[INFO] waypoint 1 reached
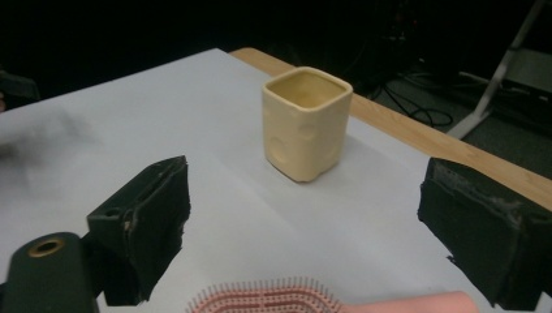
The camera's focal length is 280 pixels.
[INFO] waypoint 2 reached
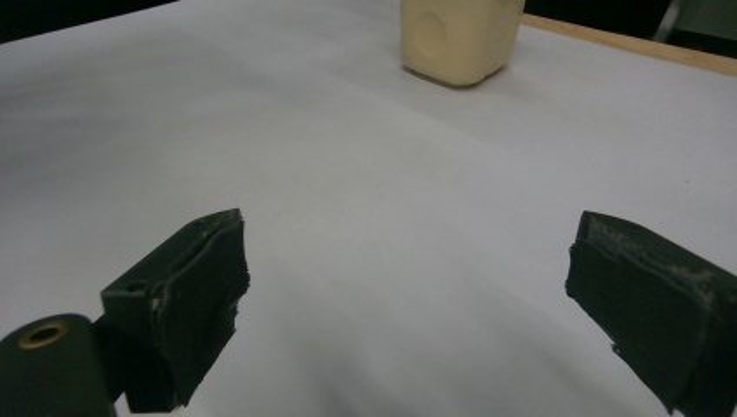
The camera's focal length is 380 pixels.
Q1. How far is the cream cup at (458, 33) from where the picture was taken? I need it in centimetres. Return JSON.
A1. {"value_cm": 28}

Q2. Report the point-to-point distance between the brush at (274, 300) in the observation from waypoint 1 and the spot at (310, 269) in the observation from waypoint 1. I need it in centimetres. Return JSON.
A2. {"value_cm": 5}

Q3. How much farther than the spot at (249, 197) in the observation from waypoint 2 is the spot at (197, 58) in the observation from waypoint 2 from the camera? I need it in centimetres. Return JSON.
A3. {"value_cm": 15}

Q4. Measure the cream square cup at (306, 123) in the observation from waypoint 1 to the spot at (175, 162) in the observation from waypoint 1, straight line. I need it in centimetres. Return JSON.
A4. {"value_cm": 21}

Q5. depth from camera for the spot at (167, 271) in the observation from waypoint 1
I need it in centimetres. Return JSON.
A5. {"value_cm": 27}

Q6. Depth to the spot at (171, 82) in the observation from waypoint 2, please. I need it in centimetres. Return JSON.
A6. {"value_cm": 35}

